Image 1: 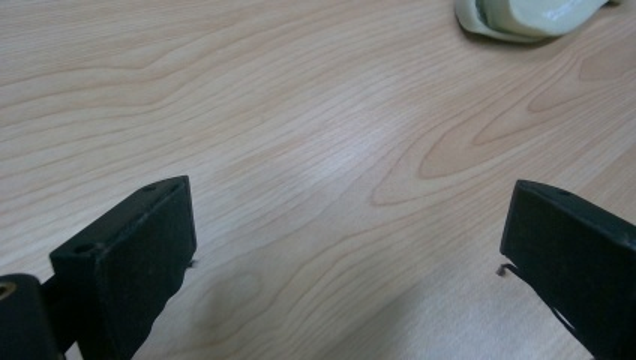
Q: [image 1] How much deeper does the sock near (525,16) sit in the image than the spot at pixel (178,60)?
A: roughly 1.4 inches
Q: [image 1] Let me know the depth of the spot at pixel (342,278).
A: roughly 4.6 inches
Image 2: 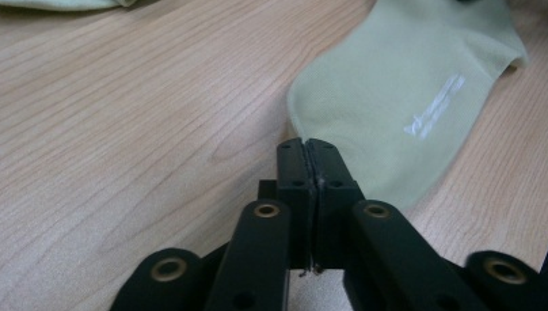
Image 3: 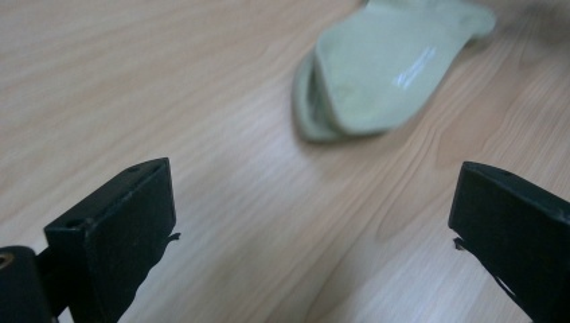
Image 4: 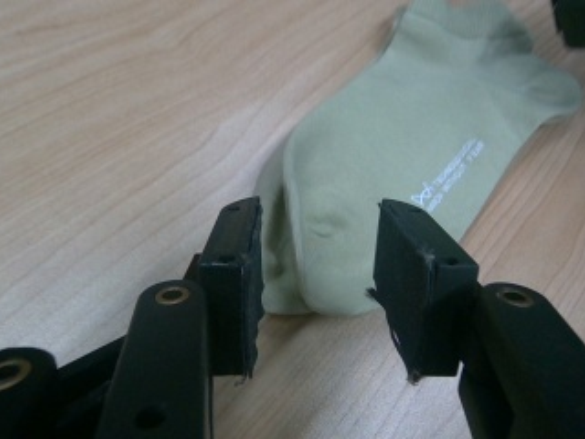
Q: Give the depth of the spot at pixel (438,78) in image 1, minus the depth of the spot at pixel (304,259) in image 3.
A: 2.2 inches
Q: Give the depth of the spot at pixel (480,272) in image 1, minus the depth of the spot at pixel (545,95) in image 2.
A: -1.7 inches
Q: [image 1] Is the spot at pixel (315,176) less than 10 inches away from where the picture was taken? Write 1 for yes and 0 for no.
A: 1
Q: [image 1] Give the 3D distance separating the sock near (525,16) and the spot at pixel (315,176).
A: roughly 6.9 inches
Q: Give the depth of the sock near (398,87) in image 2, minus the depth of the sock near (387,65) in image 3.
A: -1.7 inches
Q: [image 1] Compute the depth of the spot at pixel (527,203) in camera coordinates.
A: roughly 3.3 inches
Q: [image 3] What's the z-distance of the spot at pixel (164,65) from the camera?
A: roughly 7.1 inches
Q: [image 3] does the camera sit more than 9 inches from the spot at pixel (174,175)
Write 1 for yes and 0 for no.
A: 0
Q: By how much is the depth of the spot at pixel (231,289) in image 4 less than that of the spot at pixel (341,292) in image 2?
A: 1.1 inches
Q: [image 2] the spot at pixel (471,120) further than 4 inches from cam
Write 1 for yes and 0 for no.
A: 1
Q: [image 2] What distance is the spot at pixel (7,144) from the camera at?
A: roughly 4.3 inches
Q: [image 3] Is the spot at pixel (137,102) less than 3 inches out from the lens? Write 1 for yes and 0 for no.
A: 0
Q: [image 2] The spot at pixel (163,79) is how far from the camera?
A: roughly 5.3 inches
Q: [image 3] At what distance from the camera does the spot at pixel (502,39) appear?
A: roughly 9.1 inches
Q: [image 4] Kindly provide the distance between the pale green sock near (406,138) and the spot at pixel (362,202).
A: roughly 1.7 inches
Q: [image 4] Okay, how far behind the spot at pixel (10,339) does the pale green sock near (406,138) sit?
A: roughly 2.0 inches
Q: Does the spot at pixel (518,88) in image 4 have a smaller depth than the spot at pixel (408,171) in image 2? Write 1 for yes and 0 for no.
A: 0
